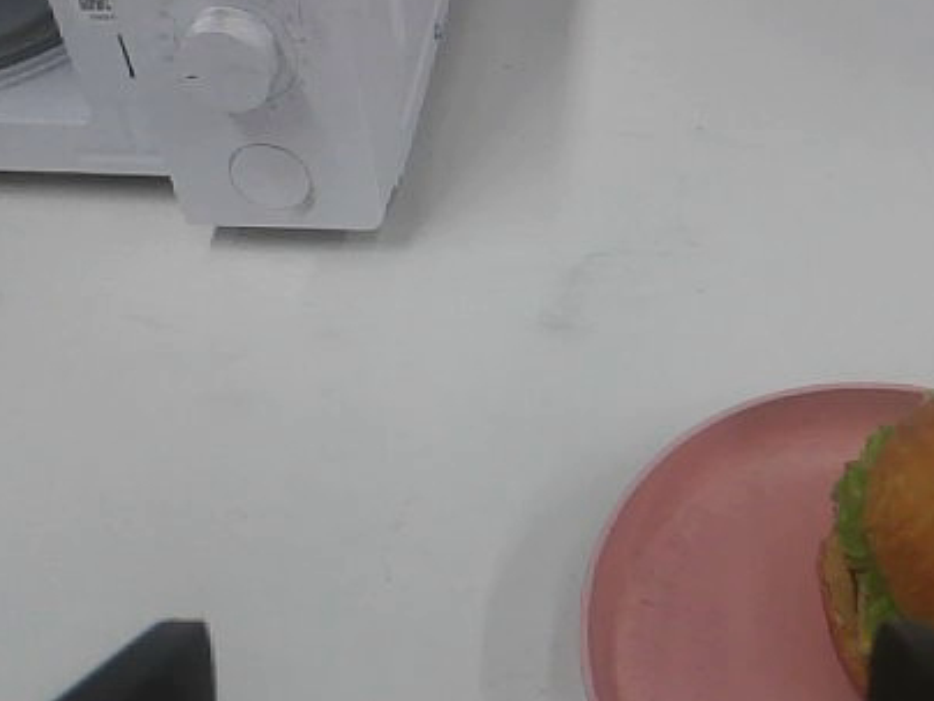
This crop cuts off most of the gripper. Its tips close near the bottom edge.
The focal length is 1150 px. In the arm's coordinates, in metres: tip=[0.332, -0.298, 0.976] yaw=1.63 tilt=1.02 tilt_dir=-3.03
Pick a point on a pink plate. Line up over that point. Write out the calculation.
Pink plate: at (731, 655)
Where the gripper would land: below the image
Error right in the image ≈ 0.047 m
Error up in the image ≈ 0.117 m
Image right, in the arm's axes = (cos(yaw), sin(yaw)) = (cos(1.63), sin(1.63)) = (-0.059, 0.998)
Image up, in the arm's axes = (-sin(yaw), cos(yaw)) = (-0.998, -0.059)
Move = error right * image right + error up * image up = 0.047 * (-0.059, 0.998) + 0.117 * (-0.998, -0.059) = (-0.120, 0.040) m
Goal = tip + move = (0.332, -0.298) + (-0.120, 0.040) = (0.212, -0.258) m
Distance to move = sqrt((-0.120)^2 + 0.040^2) = 0.126 m
Already lined up (within 0.02 m)? 0.126 >= 0.02, so no
